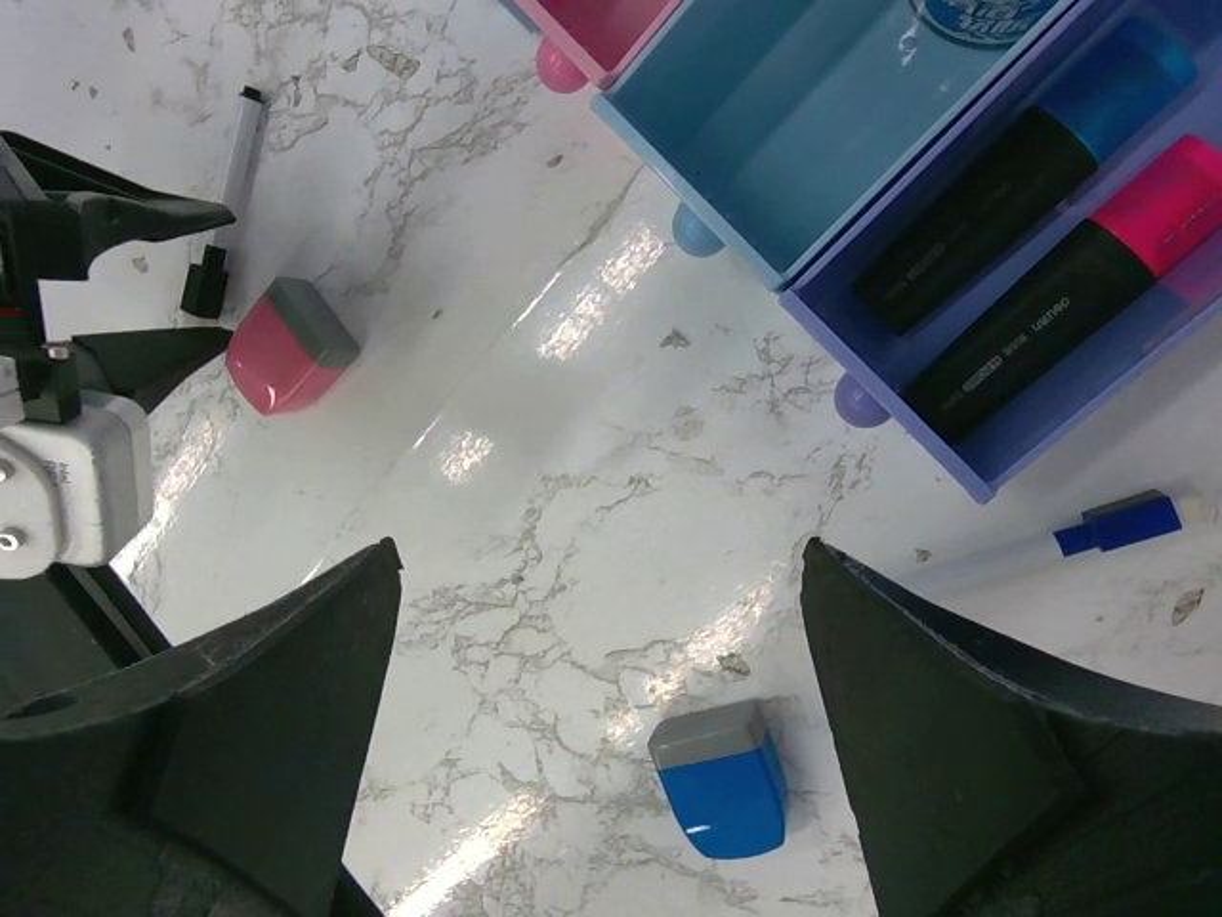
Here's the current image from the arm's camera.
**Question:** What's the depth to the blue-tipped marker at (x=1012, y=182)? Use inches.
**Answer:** 8.8 inches.

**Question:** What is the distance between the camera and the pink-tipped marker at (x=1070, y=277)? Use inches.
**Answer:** 8.8 inches.

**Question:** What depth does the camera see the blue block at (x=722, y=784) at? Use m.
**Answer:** 0.275 meters.

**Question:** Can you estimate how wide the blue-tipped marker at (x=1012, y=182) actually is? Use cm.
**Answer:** 2.7 centimeters.

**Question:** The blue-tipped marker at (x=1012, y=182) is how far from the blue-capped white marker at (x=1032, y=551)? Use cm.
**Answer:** 12.0 centimeters.

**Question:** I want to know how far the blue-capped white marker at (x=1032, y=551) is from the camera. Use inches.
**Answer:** 9.9 inches.

